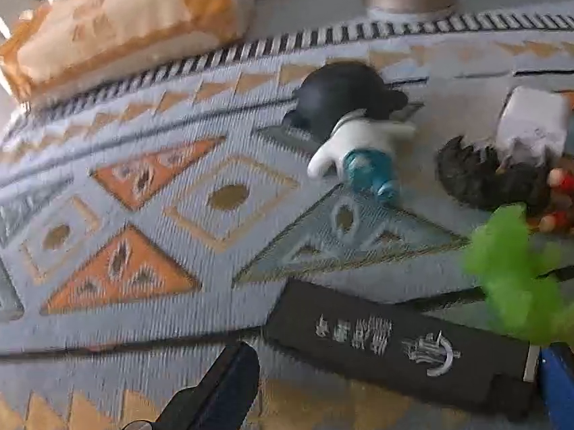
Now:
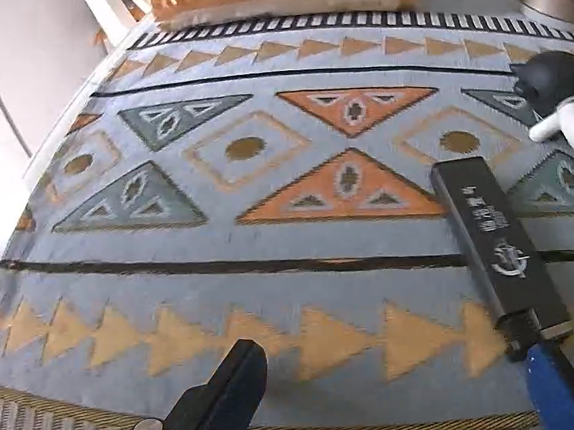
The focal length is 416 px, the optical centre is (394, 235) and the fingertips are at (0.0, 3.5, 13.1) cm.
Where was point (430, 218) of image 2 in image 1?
[176, 295]
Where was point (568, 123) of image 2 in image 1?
[337, 150]
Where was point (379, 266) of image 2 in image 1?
[126, 352]
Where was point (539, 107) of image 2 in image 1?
[319, 135]
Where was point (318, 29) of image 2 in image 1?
[146, 88]
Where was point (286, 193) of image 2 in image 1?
[75, 281]
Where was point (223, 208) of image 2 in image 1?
[34, 300]
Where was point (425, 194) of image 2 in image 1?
[177, 267]
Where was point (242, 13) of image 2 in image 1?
[84, 86]
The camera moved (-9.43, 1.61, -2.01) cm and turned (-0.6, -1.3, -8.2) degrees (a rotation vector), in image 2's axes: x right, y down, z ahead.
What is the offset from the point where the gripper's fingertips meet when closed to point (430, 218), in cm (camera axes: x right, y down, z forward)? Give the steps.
Match in image 1: (176, 295)
Lens distortion: too large to triangulate
Estimated depth ~ 16.1 cm
Right of the camera = (x - centre x) * depth / focal length = (430 - 394) * 16.1 / 416 = 1.4 cm
Down from the camera = (y - centre y) * depth / focal length = (218 - 235) * 16.1 / 416 = -0.7 cm
Offset = (right, down, depth) - fingertips = (1.4, -0.7, 16.1) - (0.0, 3.5, 13.1) = (1.4, -4.2, 3.0) cm
Between the fingers? no
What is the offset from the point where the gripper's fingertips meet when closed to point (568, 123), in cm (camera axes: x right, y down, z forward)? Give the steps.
Match in image 1: (337, 150)
Lens distortion: too large to triangulate
Estimated depth ~ 17.6 cm
Right of the camera ~ 8.1 cm
Down from the camera ~ -5.2 cm
Offset = (right, down, depth) - fingertips = (8.1, -5.2, 17.6) - (0.0, 3.5, 13.1) = (8.1, -8.7, 4.5) cm
Between the fingers? no
